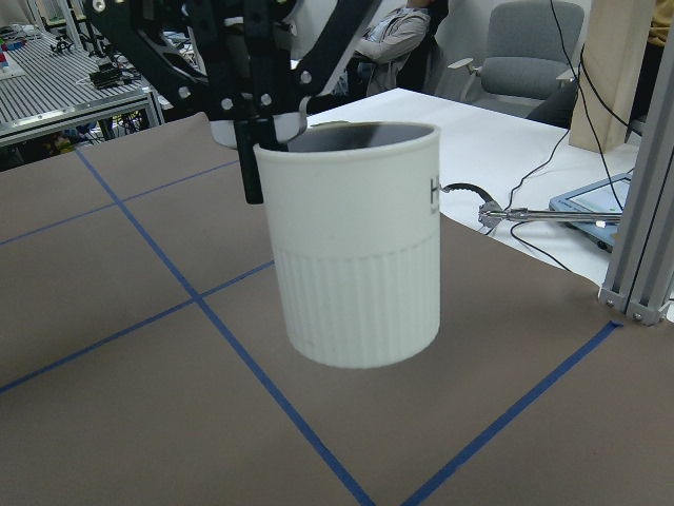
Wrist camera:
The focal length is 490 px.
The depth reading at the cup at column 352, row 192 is 193 mm.
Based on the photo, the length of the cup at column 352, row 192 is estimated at 126 mm.
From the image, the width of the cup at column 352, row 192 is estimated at 75 mm.
